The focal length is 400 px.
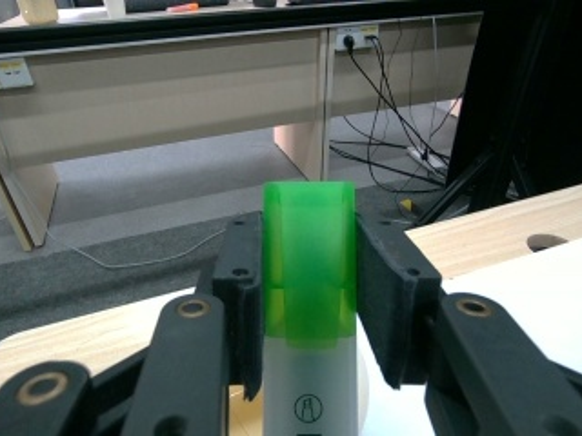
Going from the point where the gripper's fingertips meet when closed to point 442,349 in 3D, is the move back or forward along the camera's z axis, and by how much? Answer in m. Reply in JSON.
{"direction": "back", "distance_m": 0.044}

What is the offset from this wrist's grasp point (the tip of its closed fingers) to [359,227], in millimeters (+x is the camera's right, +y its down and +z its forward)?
(11, -5, -17)

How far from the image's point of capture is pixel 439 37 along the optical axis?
5.244ft

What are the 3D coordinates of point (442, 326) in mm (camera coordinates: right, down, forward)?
(26, 19, 69)

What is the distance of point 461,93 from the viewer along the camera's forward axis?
5.883 ft

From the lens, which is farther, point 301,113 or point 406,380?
point 301,113

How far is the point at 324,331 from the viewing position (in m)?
0.096

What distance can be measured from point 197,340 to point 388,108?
1.761 metres

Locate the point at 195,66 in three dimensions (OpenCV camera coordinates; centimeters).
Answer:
(-32.9, -52.2, 134.1)

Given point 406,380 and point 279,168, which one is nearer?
point 406,380

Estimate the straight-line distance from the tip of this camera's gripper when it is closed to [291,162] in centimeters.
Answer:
197.1

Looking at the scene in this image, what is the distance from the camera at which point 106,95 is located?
128.9 centimetres

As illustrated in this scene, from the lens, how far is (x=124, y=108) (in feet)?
4.363

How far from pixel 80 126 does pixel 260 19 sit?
0.761m

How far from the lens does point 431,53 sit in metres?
1.626

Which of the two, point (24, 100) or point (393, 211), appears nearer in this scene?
point (24, 100)

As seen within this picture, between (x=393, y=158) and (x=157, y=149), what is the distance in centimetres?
128.6

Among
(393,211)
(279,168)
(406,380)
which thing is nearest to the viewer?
(406,380)

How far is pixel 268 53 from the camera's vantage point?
1.404 m

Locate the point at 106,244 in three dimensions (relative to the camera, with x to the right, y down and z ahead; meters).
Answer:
(-0.719, 0.102, 1.507)

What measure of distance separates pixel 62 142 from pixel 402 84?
132.6cm

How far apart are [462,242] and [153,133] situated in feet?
4.047

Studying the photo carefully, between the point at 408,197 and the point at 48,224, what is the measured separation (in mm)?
1530

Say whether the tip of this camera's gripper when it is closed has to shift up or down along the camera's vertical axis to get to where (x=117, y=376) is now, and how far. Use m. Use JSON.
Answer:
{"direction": "down", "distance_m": 0.019}

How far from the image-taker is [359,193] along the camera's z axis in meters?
1.785

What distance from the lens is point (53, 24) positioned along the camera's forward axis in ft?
2.526

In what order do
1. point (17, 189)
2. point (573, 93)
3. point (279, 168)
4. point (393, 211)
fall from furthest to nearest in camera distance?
point (279, 168)
point (393, 211)
point (17, 189)
point (573, 93)
